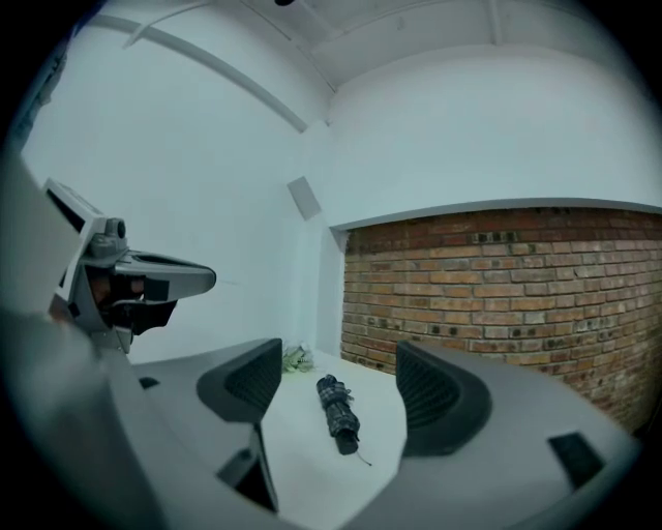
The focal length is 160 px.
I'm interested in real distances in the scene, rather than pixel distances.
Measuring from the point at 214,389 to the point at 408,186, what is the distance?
2.616 feet

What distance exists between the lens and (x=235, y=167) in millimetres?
573

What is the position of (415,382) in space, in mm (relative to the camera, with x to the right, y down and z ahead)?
(40, 60, 63)

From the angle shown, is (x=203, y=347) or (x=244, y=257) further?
(x=244, y=257)

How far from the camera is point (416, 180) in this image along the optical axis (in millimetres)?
605

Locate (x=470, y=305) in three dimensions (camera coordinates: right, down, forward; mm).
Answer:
(569, 175, 536)

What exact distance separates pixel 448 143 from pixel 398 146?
0.25 metres

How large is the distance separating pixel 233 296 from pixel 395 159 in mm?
985

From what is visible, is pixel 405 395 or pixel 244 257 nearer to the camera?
pixel 405 395

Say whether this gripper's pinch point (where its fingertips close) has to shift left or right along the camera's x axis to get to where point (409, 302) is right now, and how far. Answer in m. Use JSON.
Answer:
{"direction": "right", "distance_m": 0.351}

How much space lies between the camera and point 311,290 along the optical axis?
793 mm

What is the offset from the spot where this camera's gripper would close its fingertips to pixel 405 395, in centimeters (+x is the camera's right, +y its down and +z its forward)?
(4.6, 2.1, -3.8)

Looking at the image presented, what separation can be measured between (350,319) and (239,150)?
1061mm

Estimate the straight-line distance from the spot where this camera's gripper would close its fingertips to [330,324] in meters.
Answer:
0.78

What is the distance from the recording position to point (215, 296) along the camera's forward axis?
509 mm

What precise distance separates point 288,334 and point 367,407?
0.56 m

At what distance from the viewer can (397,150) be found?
2.190 feet

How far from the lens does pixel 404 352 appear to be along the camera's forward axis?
0.249ft

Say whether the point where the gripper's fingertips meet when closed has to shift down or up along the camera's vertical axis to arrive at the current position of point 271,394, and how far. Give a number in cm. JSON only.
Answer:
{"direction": "down", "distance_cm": 2.3}

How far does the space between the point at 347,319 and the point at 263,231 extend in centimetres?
65.4

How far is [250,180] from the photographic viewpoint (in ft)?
2.10

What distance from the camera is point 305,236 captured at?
0.89 m

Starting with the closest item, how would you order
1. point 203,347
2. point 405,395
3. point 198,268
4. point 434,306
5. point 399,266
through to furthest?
point 405,395
point 198,268
point 203,347
point 434,306
point 399,266

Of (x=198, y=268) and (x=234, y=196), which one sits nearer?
(x=198, y=268)

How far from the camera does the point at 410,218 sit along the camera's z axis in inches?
29.80

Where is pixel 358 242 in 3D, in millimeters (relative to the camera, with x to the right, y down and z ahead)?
(128, -133, 919)

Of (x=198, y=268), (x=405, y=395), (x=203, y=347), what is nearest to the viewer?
(x=405, y=395)
